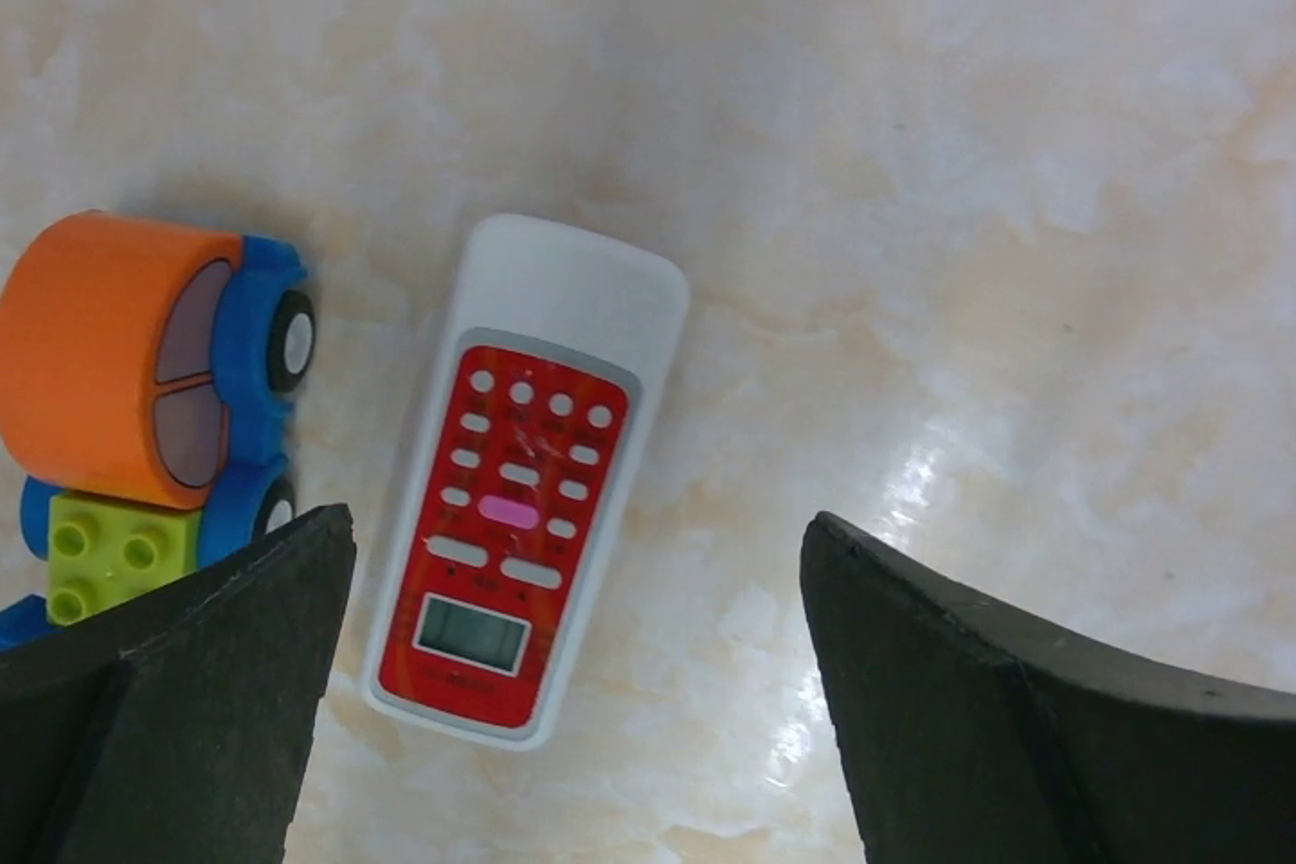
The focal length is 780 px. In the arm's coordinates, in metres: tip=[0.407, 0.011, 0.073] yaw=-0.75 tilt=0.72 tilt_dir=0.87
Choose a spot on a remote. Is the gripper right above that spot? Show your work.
Remote: pixel (569, 305)
Going straight down, the gripper lands at: (575, 488)
Offset right in the image ≈ -0.001 m
Offset up in the image ≈ 0.044 m
Image right, in the arm's axes = (cos(yaw), sin(yaw)) = (cos(-0.75), sin(-0.75)) = (0.732, -0.682)
Image up, in the arm's axes = (-sin(yaw), cos(yaw)) = (0.682, 0.732)
Move = offset right × image right + offset up × image up = -0.001 × (0.732, -0.682) + 0.044 × (0.682, 0.732) = (0.029, 0.033) m
New position = tip + move = (0.407, 0.011) + (0.029, 0.033) = (0.436, 0.044) m
Distance to move = √(0.029² + 0.033²) = 0.044 m
Lined up (within 0.02 m)? 0.044 ≥ 0.02, so no
